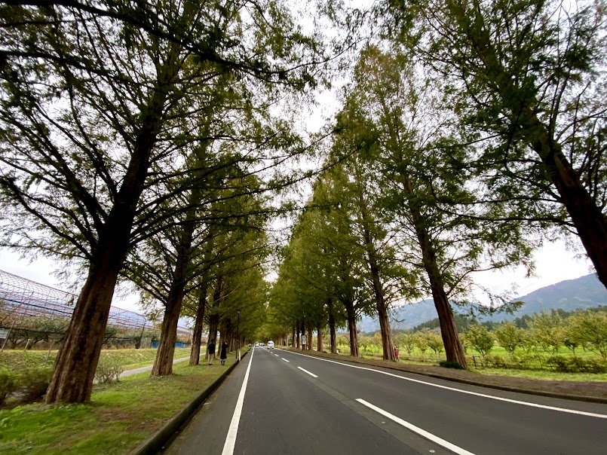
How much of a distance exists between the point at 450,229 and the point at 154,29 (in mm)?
9316

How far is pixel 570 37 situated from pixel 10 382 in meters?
13.1

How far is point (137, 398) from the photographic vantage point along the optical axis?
645cm

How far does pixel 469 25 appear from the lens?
6105 millimetres

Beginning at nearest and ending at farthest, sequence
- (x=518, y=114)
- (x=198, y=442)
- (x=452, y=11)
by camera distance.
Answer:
(x=198, y=442) < (x=518, y=114) < (x=452, y=11)

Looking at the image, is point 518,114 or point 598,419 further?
point 518,114

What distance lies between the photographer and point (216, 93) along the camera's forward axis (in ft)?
17.6

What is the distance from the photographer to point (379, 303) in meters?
17.6

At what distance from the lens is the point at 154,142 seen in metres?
6.42

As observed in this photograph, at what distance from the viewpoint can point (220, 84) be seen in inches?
210

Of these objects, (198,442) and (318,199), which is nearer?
(198,442)

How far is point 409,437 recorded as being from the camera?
380 cm

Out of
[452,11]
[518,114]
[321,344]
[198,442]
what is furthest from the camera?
[321,344]

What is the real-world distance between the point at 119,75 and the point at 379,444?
19.8ft

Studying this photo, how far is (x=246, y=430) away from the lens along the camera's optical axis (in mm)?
4582

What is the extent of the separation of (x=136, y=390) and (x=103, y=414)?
309 centimetres

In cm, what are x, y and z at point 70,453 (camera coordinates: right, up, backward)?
(-274, -265, -315)

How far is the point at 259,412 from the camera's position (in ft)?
19.0

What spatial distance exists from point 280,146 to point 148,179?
13.1 ft

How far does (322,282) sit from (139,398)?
17408 mm

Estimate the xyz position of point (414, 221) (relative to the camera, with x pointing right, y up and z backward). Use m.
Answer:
(4.25, 0.22, -10.29)

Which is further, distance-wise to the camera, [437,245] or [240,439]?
[437,245]

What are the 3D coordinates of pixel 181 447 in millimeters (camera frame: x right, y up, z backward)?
(-1770, -3185, -3885)
